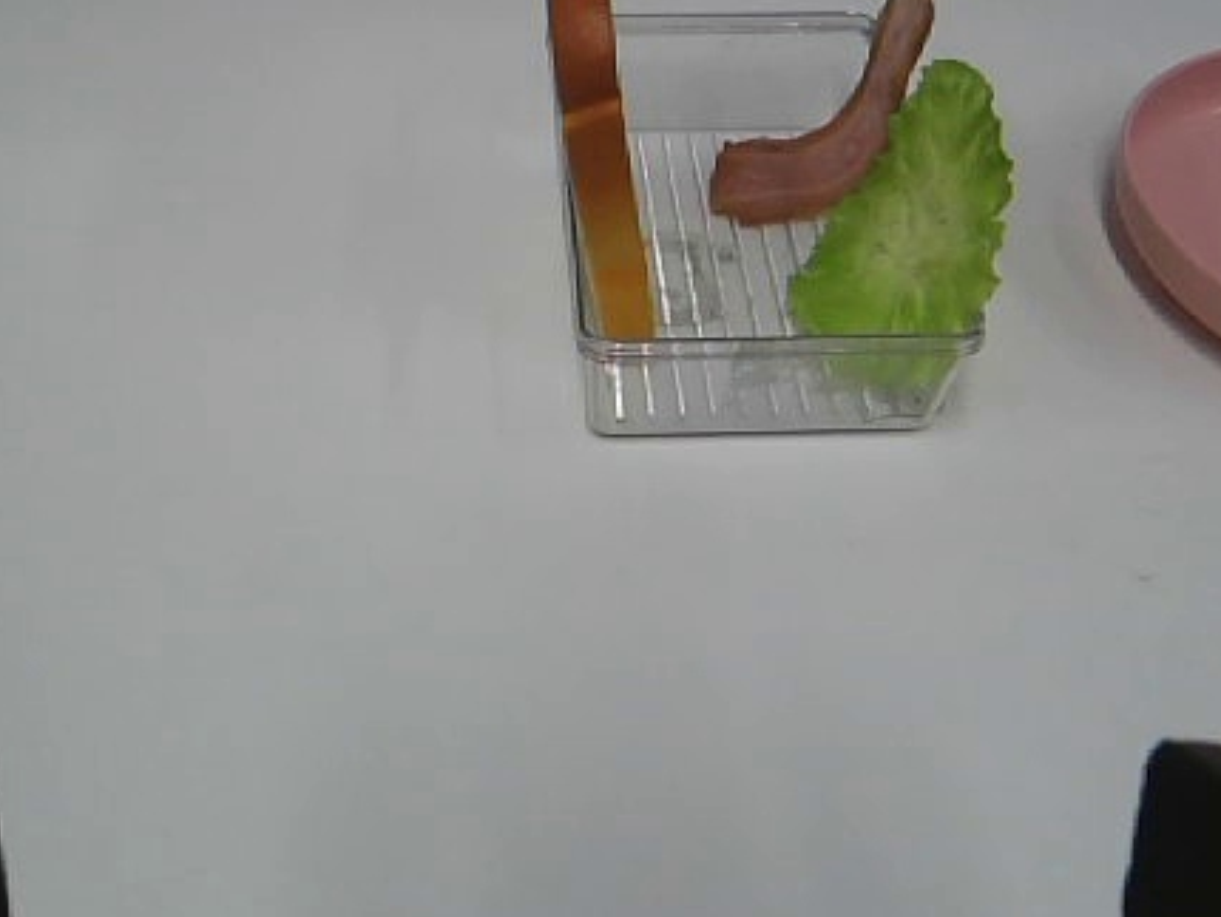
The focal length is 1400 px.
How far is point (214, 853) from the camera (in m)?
0.38
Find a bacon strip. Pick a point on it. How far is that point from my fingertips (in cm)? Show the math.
Where the fingertips would meet: pixel (564, 848), depth ≈ 12.1 cm
Bacon strip: pixel (770, 180), depth ≈ 56.4 cm
Ahead = object depth - fingertip depth = 56.4 - 12.1 = 44.3 cm
Right of the fingertips ≈ 8.3 cm
Down from the fingertips ≈ -15.3 cm
Total distance = √(ahead² + right² + down²) = √(44.3² + 8.3² + (-15.3)²) = 47.6 cm
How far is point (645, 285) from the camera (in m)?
0.47
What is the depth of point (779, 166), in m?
0.57
